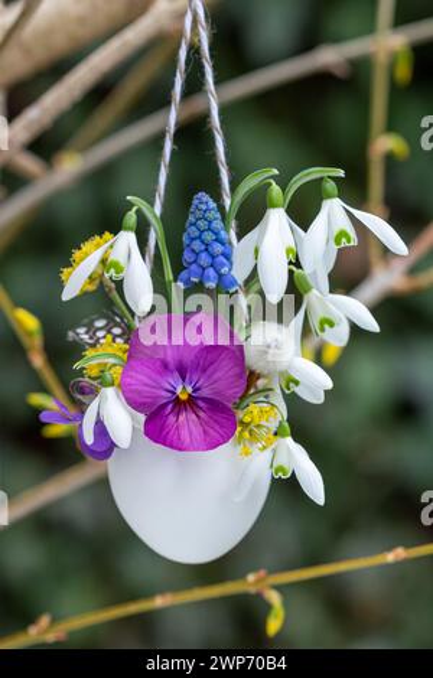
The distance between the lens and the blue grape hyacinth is 41 centimetres.
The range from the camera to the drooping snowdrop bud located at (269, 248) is 41 centimetres.
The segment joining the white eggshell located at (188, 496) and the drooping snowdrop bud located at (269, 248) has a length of 8 centimetres.
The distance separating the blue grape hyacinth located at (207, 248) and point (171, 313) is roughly 2 centimetres.
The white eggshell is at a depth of 44 centimetres.
